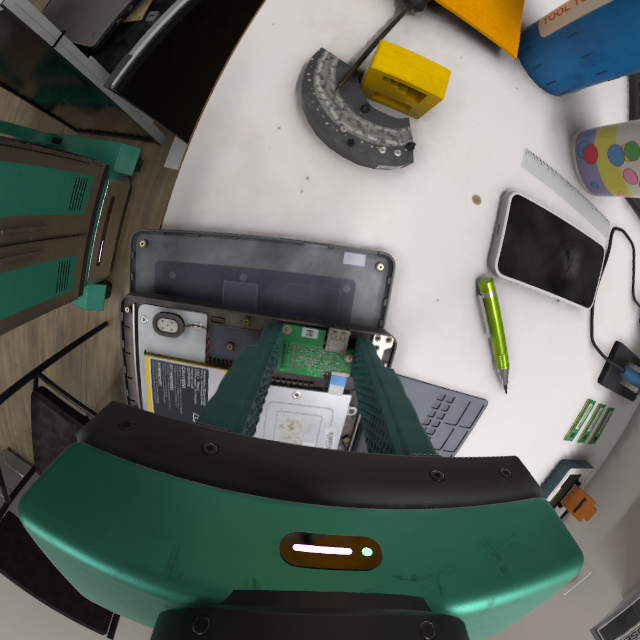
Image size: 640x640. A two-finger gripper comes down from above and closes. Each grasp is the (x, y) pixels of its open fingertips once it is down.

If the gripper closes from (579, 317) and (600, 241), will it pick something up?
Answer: No

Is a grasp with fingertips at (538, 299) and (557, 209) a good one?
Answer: Yes

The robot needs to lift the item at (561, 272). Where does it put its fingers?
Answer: [[542, 302], [562, 212]]

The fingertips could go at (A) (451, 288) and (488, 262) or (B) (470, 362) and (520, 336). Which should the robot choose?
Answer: B

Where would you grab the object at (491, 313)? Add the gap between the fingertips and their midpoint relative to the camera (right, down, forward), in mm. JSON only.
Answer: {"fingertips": [[477, 349], [509, 331]], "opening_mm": 37, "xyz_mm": [155, 18, 239]}

